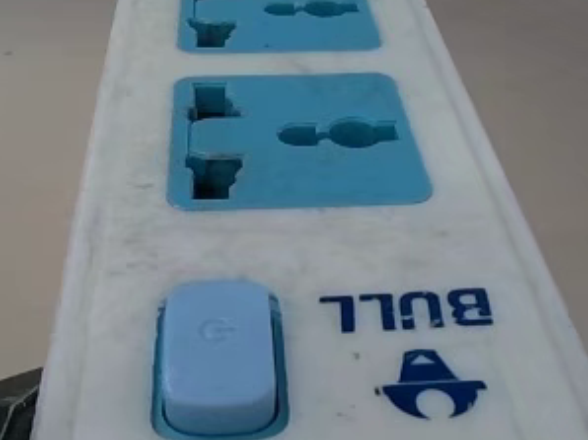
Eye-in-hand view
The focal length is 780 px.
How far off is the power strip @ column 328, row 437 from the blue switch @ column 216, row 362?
It's about 1.2 cm.

